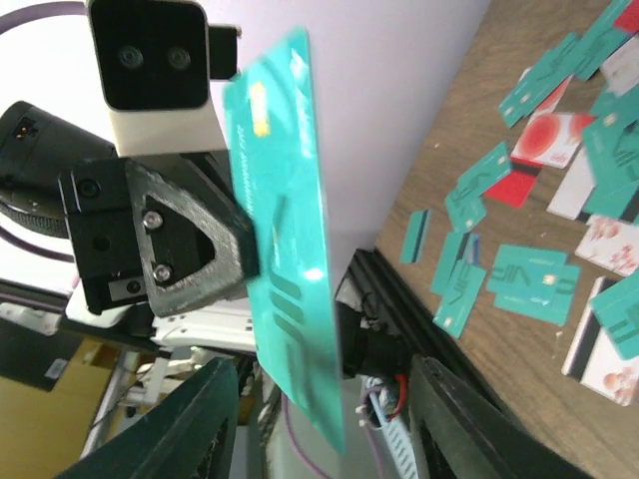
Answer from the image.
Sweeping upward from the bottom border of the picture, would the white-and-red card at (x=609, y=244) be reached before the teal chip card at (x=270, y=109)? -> Yes.
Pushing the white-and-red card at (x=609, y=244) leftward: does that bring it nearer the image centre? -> Yes.
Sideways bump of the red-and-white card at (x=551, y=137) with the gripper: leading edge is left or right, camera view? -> Right.
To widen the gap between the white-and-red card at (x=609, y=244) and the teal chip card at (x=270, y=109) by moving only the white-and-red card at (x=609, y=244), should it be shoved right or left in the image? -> Right.
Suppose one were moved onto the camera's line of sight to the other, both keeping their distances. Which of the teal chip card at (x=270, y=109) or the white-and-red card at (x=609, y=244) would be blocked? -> The white-and-red card.
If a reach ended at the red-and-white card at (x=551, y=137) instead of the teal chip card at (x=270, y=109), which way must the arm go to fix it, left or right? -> Left.
